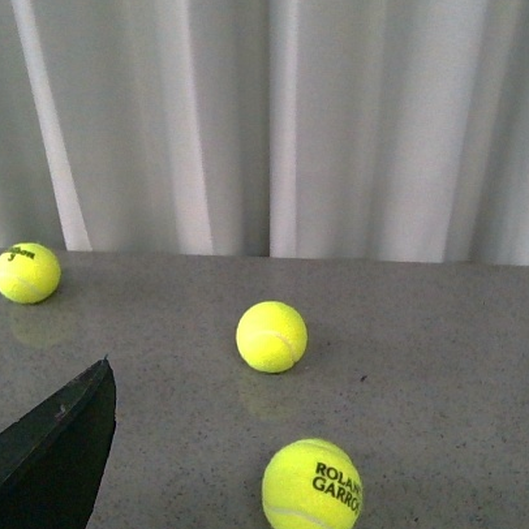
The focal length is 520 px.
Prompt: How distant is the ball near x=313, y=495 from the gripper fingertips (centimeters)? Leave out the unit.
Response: 26

